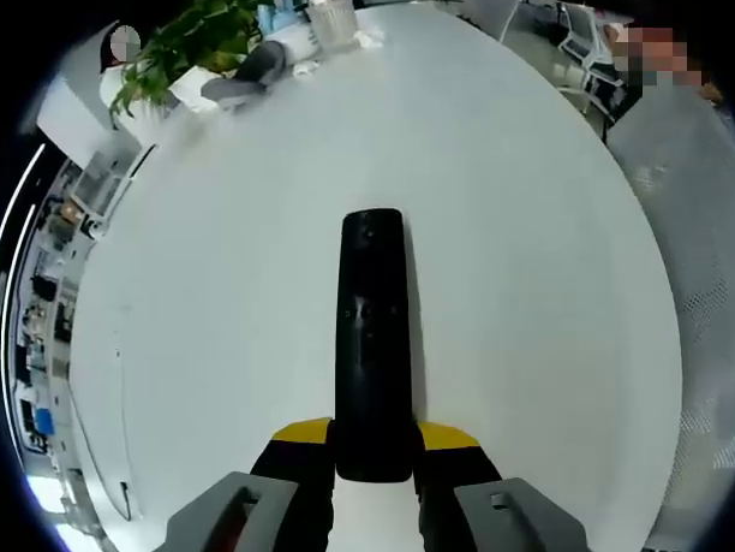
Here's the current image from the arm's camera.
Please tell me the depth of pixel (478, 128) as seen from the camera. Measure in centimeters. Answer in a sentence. The estimated depth of pixel (478, 128) from the camera is 18.5 cm.
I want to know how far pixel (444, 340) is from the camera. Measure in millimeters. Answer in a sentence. In this image, the depth of pixel (444, 340) is roughly 131 mm.
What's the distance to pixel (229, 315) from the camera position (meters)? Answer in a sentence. In camera coordinates, pixel (229, 315) has a depth of 0.172 m.
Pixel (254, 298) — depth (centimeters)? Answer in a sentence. The distance from the camera to pixel (254, 298) is 17.1 cm.
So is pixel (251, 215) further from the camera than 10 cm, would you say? Yes
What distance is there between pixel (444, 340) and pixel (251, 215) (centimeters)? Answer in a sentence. As the crow flies, pixel (444, 340) to pixel (251, 215) is 18.5 cm.
